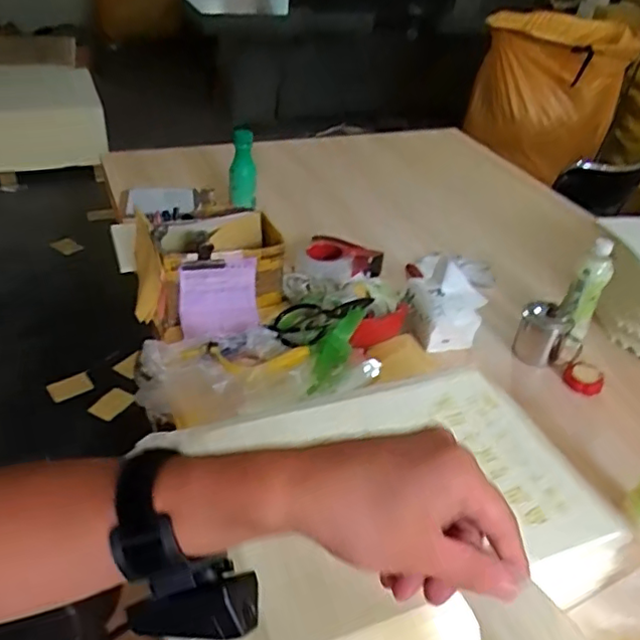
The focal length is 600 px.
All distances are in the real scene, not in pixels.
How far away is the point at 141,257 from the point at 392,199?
3.011 feet

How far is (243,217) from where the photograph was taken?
3.726 feet

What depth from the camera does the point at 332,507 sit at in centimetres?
29.0

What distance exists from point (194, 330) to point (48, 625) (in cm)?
85.2

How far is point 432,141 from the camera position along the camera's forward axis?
1.834m

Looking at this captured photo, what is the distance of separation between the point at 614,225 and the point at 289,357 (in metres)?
0.912

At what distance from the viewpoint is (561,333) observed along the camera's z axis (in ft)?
3.600

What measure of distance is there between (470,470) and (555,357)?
2.967ft

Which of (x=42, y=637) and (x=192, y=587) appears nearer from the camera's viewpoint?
(x=192, y=587)

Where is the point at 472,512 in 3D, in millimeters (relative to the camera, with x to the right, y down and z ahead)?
(73, 93, 289)

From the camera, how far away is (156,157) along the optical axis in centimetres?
192.6

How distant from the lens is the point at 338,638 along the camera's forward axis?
509mm

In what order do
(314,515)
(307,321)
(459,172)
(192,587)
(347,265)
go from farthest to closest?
(459,172) → (347,265) → (307,321) → (192,587) → (314,515)

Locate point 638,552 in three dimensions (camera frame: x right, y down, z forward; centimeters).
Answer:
(41.2, 30.2, 77.9)

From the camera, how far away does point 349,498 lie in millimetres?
290

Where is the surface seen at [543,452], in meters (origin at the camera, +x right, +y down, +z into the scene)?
(0.260, 0.154, 0.700)

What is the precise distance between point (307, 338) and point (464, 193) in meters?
1.103

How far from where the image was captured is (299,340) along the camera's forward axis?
101.7cm

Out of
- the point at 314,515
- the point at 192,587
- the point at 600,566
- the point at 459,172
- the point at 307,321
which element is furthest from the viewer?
the point at 459,172

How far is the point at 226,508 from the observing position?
0.970 ft

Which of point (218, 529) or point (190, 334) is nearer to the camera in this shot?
point (218, 529)

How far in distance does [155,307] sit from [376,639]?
0.712 meters

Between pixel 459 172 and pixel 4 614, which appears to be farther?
pixel 459 172
